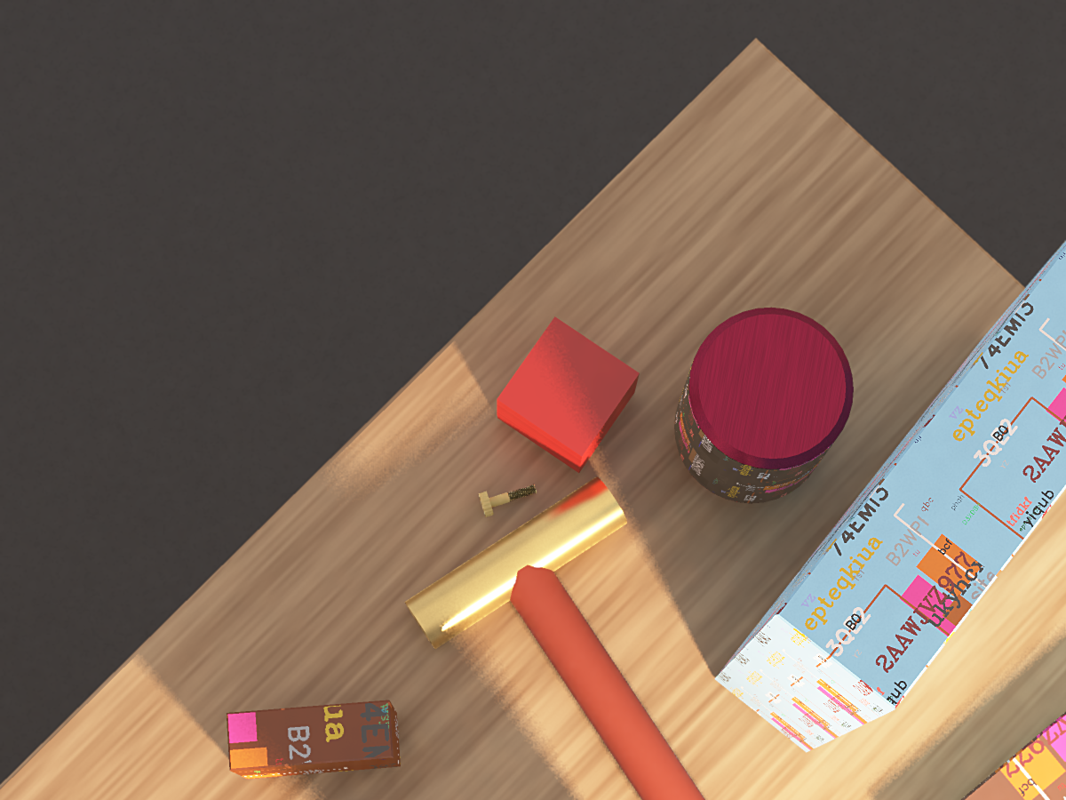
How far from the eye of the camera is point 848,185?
128.5cm

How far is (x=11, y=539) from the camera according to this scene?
85.85 inches

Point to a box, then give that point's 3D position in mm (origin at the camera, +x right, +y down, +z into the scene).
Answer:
(313, 740), at (-98, 151, 1149)

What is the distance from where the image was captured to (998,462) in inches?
38.14

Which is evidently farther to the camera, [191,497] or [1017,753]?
[191,497]

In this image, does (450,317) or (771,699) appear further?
(450,317)

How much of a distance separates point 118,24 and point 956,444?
1.44 meters

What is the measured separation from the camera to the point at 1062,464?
0.97 meters

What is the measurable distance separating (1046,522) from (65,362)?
1.16m

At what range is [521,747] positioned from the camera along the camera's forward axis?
1.23m

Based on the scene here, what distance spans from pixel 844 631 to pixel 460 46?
1381 millimetres

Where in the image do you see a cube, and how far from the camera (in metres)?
(567, 395), 1.214 metres

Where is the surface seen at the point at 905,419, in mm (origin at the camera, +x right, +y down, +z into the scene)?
(183, 9, 1263)

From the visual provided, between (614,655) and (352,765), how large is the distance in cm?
14.1

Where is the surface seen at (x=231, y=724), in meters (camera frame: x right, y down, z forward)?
(-0.134, 0.145, 1.150)

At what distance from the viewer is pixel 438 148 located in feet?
7.38

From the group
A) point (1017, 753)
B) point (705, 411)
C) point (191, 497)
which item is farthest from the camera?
point (191, 497)

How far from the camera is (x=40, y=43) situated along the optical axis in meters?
2.26

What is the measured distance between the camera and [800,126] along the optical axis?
1291 mm
